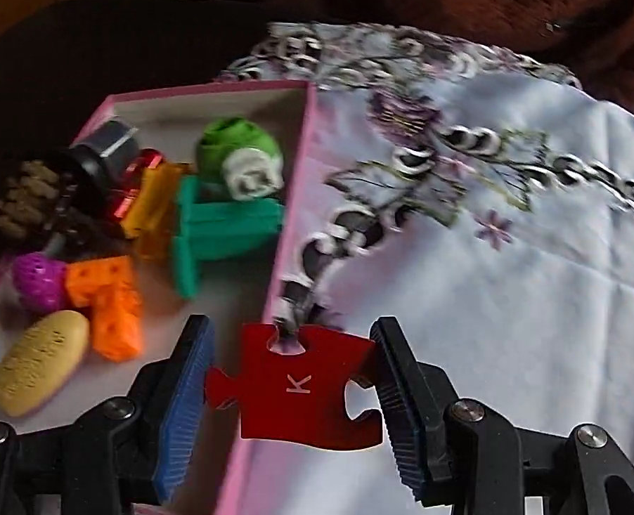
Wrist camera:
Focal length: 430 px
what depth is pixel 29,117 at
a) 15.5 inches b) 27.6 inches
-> a)
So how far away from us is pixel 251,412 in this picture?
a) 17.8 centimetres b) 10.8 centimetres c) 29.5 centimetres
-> b)
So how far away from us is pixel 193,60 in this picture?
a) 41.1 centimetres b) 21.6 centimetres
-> a)
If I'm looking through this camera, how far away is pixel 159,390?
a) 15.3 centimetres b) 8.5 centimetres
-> b)
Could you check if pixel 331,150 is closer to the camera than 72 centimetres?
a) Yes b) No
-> a)
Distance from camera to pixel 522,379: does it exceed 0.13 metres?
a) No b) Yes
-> b)
